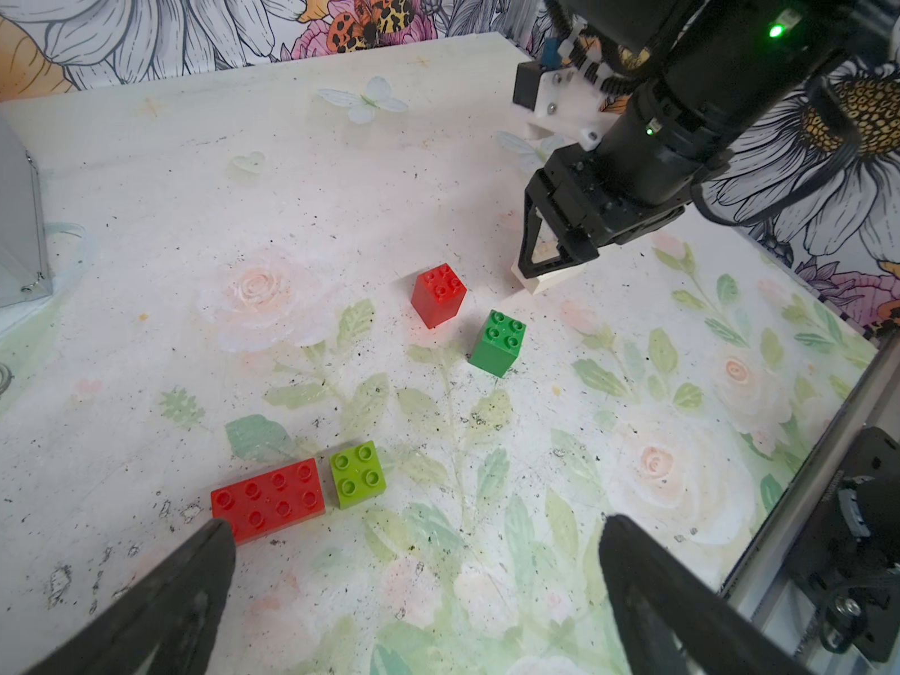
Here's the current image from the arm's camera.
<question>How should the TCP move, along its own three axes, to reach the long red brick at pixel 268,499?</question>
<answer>9.4 cm left, 10.5 cm down and 10.0 cm forward.</answer>
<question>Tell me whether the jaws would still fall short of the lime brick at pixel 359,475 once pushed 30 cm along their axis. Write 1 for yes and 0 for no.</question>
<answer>0</answer>
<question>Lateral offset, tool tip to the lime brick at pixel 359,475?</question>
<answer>4.2 cm left.</answer>
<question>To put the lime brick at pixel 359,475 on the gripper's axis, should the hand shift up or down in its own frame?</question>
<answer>Down.</answer>
